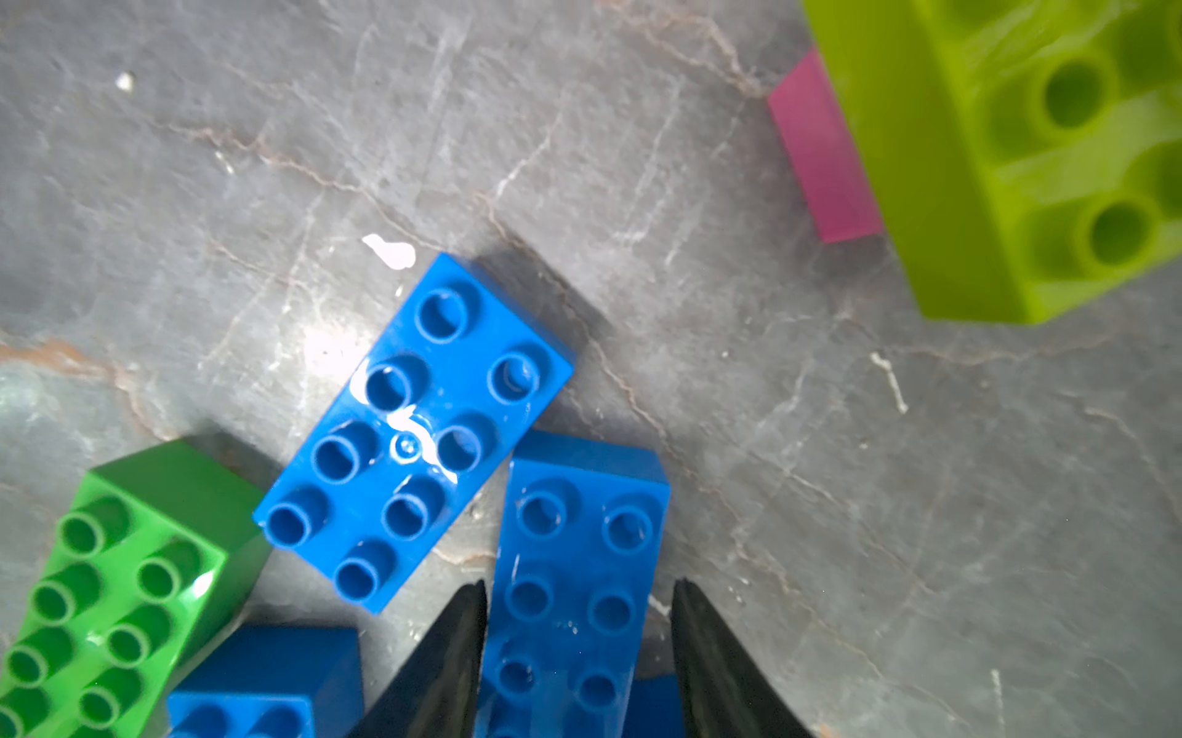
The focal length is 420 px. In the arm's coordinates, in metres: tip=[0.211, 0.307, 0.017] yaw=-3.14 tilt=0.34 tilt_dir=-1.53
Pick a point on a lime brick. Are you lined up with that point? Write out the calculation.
Lime brick: at (1023, 160)
Going straight down, the gripper lands at: (583, 604)
Error right in the picture ≈ 0.055 m
Error up in the picture ≈ 0.080 m
Picture right, in the arm's axes = (cos(yaw), sin(yaw)) = (cos(-3.14), sin(-3.14)) = (-1.000, -0.002)
Picture up, in the arm's axes = (-sin(yaw), cos(yaw)) = (0.002, -1.000)
Move = error right × picture right + error up × picture up = 0.055 × (-1.000, -0.002) + 0.080 × (0.002, -1.000) = (-0.055, -0.080) m
Target = tip + move = (0.211, 0.307) + (-0.055, -0.080) = (0.156, 0.227) m
Length of the move = √((-0.055)² + (-0.080)²) = 0.097 m
Lined up (within 0.02 m)? 0.097 ≥ 0.02, so no
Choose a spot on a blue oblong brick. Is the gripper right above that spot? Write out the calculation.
Blue oblong brick: at (582, 542)
Going straight down, the gripper lands at: (583, 604)
Error right in the picture ≈ 0.000 m
Error up in the picture ≈ 0.020 m
Picture right, in the arm's axes = (cos(yaw), sin(yaw)) = (cos(-3.14), sin(-3.14)) = (-1.000, -0.002)
Picture up, in the arm's axes = (-sin(yaw), cos(yaw)) = (0.002, -1.000)
Move = error right × picture right + error up × picture up = 0.000 × (-1.000, -0.002) + 0.020 × (0.002, -1.000) = (0.000, -0.020) m
Target = tip + move = (0.211, 0.307) + (0.000, -0.020) = (0.211, 0.287) m
Length of the move = √(0.000² + (-0.020)²) = 0.02000 m
Lined up (within 0.02 m)? 0.02000 ≥ 0.02, so no
